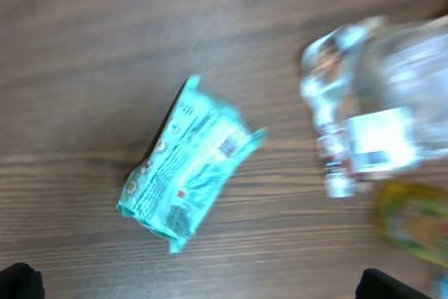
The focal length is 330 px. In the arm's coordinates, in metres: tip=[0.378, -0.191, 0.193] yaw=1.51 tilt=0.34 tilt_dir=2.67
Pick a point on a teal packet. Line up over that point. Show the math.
Teal packet: at (186, 172)
Where the gripper would land: (165, 181)
Offset right in the image ≈ 0.017 m
Offset up in the image ≈ 0.006 m
Image right, in the arm's axes = (cos(yaw), sin(yaw)) = (cos(1.51), sin(1.51)) = (0.061, 0.998)
Image up, in the arm's axes = (-sin(yaw), cos(yaw)) = (-0.998, 0.061)
Move = offset right · image right + offset up · image up = 0.017 · (0.061, 0.998) + 0.006 · (-0.998, 0.061) = (-0.005, 0.017) m
New position = tip + move = (0.378, -0.191) + (-0.005, 0.017) = (0.373, -0.174) m
Length of the move = √((-0.005)² + 0.017²) = 0.018 m
Lined up to begin with (within 0.02 m)? 0.018 < 0.02, so yes
